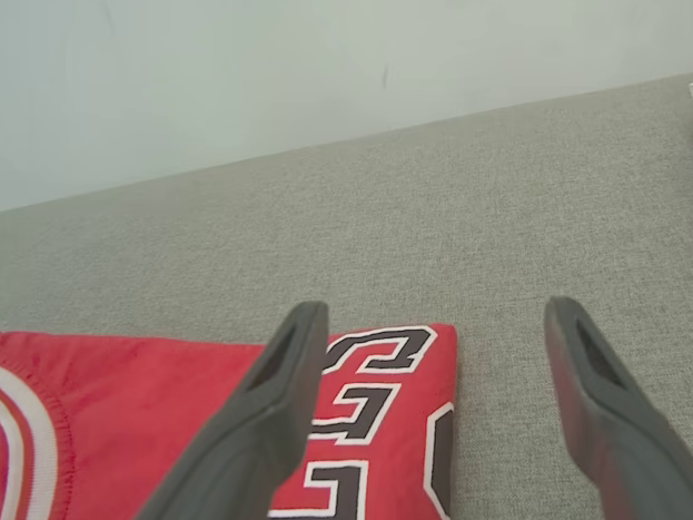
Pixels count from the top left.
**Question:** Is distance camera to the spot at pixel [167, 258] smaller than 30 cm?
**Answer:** nope

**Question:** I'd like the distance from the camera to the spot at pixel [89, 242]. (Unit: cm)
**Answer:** Close to 44 cm.

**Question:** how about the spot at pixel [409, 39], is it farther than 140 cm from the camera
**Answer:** nope

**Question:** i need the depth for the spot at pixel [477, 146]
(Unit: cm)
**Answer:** The camera is 38 cm from the spot at pixel [477, 146].

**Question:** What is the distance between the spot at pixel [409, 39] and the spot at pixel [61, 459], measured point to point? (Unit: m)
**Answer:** Straight line: 0.50 m.

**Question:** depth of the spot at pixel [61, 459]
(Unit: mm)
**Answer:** 221 mm, roughly.

